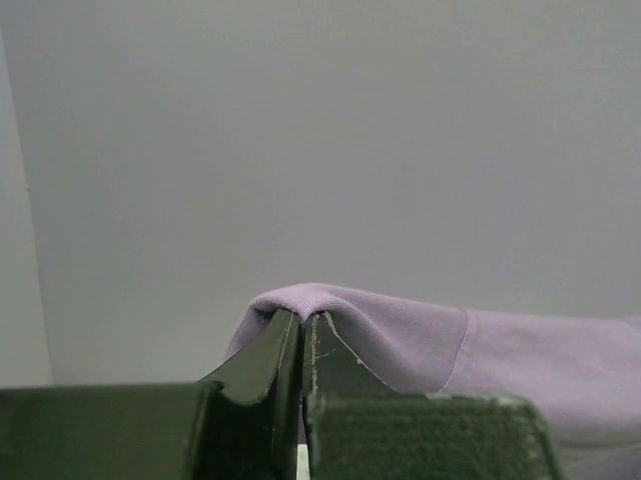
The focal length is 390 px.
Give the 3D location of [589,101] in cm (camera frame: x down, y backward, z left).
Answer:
(-21.3, -58.0, -39.4)

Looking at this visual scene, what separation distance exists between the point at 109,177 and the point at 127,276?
0.161m

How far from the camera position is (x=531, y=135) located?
59.4cm

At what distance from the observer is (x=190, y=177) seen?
555 millimetres

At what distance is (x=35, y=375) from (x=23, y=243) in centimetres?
22.0

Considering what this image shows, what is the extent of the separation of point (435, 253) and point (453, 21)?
350 millimetres

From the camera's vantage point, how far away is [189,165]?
1.795ft

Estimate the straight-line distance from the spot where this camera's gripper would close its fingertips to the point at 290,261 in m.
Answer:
0.493

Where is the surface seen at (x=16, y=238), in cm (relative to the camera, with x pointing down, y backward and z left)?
(-0.6, -51.9, 41.8)

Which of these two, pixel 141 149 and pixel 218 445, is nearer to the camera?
pixel 218 445

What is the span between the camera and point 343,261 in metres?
0.652

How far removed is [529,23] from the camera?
20.54 inches

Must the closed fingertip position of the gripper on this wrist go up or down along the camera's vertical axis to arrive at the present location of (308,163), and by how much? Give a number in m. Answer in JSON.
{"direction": "up", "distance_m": 0.141}

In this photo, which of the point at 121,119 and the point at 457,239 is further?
the point at 457,239

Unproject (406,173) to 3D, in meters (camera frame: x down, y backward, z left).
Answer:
(-0.107, -0.597, -0.121)

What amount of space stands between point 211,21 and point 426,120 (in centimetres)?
31.3

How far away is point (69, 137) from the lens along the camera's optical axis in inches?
20.11

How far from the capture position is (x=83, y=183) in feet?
1.762

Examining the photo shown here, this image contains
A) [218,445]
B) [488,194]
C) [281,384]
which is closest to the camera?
[218,445]

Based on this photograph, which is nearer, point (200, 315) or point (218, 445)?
point (218, 445)

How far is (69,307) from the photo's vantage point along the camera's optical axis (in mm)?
619

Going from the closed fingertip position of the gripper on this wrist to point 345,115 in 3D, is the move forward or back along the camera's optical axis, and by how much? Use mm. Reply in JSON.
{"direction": "forward", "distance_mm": 397}

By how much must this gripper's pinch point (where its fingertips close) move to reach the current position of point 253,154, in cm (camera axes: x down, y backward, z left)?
(-15.0, -40.4, 9.5)

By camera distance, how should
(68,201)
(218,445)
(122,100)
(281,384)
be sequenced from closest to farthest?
(218,445) → (281,384) → (122,100) → (68,201)

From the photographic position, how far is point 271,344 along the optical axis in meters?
0.098

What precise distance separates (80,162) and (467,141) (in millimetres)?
552

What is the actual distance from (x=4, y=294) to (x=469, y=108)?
0.685 metres
